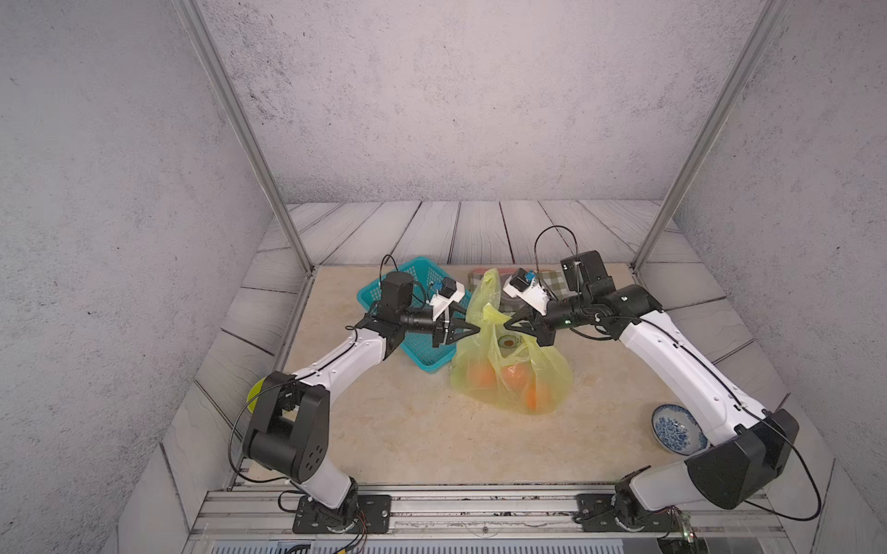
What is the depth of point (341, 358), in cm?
54.7
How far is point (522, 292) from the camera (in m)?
0.638
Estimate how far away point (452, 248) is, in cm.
121.6
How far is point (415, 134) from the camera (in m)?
0.922
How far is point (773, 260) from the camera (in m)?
0.740
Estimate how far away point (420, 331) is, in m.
0.733
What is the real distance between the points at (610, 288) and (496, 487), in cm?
53.5
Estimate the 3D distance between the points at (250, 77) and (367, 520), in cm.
103.0
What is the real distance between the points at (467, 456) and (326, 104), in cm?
92.2
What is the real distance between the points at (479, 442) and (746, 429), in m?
0.561
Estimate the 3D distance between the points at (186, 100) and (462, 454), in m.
0.974
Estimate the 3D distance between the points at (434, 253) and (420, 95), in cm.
51.2
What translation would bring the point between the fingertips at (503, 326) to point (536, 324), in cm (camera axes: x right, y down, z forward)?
4.5, -1.3, -9.9
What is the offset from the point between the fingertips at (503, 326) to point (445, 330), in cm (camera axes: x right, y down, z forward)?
-12.1, 0.7, -0.7
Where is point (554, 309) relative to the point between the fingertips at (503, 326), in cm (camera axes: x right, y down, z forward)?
8.0, -4.1, -8.5
